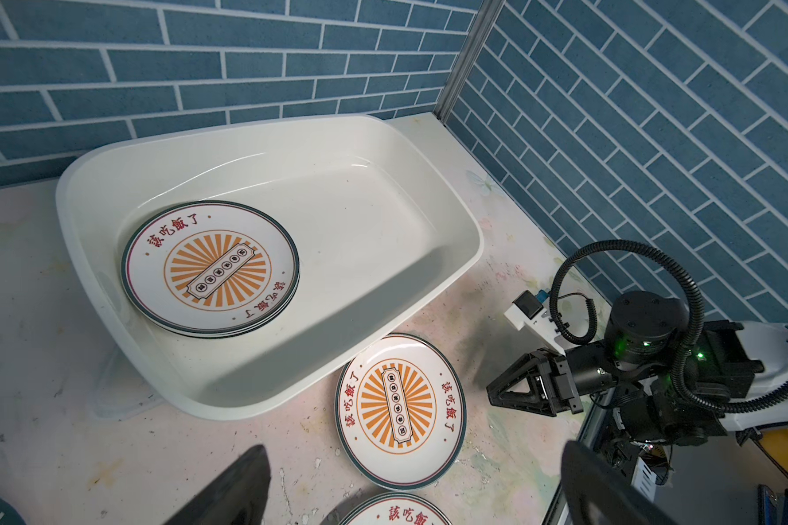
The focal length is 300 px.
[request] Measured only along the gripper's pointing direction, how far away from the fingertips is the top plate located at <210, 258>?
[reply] 282 mm
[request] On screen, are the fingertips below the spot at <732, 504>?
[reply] no
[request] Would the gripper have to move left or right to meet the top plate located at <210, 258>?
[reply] left
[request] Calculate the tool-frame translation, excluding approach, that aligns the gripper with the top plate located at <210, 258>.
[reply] 244 mm to the left / 49 mm down
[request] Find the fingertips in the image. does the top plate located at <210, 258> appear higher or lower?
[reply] higher
